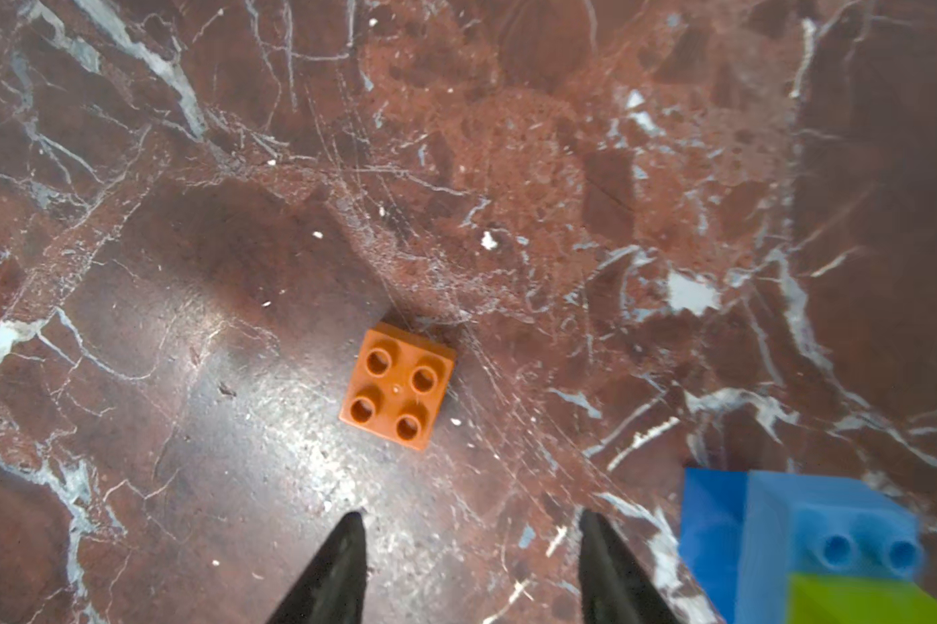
Relative to my gripper, is the small orange lego brick at (401, 375) on the left or the right?
Answer:
left
fingertips to the small orange lego brick at (401, 375), forward component along the gripper's pointing direction only?
Answer:
6.1 cm
